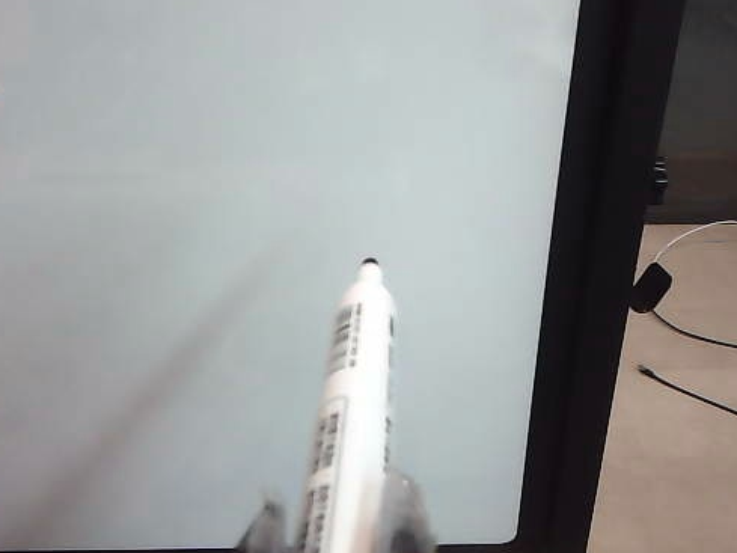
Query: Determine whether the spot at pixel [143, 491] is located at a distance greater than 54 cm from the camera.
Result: No.
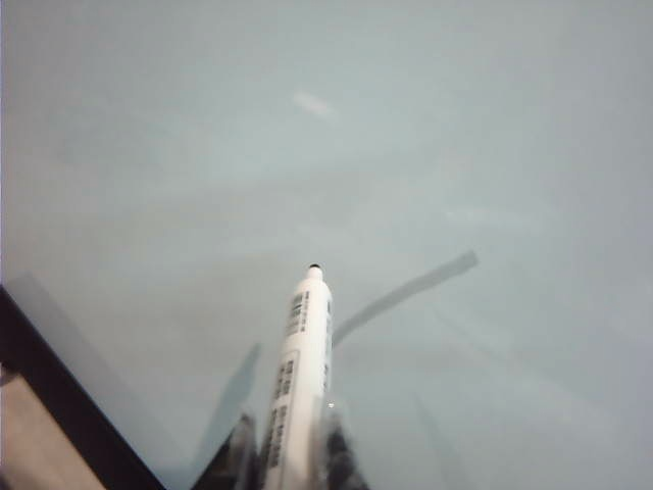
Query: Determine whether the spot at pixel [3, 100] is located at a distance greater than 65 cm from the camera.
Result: No.
